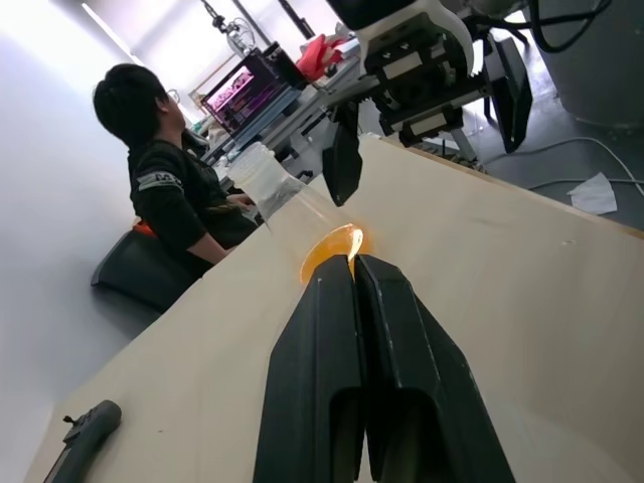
the person seen at (166, 181) distance from viewpoint	36.0 inches
excess range of the spot at pixel (419, 87) relative to the spot at pixel (409, 343)	6.6 inches
depth at the spot at pixel (379, 81)	8.9 inches
the spot at pixel (161, 97) range from camera	43.5 inches
farther one between the spot at pixel (370, 54) and the spot at pixel (318, 278)	The spot at pixel (370, 54)
the spot at pixel (425, 120) depth	9.5 inches
range the person seen at (166, 181) to the spot at pixel (161, 97)	13.4 inches
